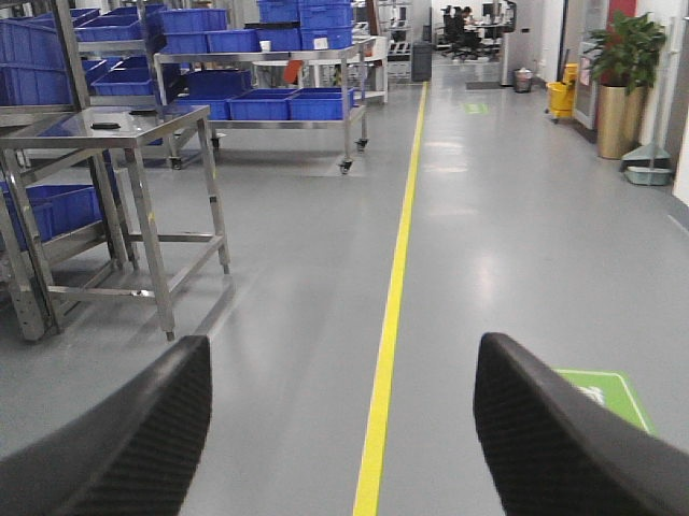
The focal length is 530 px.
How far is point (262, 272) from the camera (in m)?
2.54
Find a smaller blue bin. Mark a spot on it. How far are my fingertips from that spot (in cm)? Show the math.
Where the fingertips would meet: at (347, 374), depth ≈ 12.0 cm
Smaller blue bin: at (240, 40), depth ≈ 390.2 cm
Forward = object depth - fingertip depth = 390.2 - 12.0 = 378.2 cm
Right of the fingertips ≈ -77.3 cm
Down from the fingertips ≈ -150.0 cm
Total distance = √(forward² + right² + down²) = √(378.2² + (-77.3)² + (-150.0)²) = 414.1 cm
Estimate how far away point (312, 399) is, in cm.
168.9
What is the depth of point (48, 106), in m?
2.17
